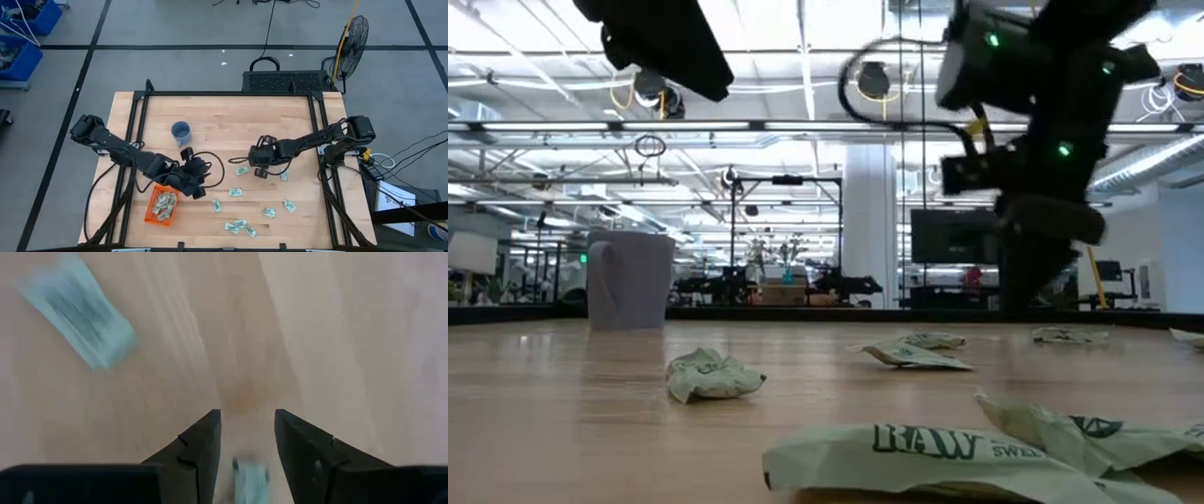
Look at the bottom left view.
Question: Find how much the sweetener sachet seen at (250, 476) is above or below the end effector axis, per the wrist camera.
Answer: 4.4 centimetres down

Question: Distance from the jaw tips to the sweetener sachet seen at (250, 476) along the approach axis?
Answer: ~0.8 centimetres

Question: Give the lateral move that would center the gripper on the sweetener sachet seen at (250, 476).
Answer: 0.4 centimetres to the right

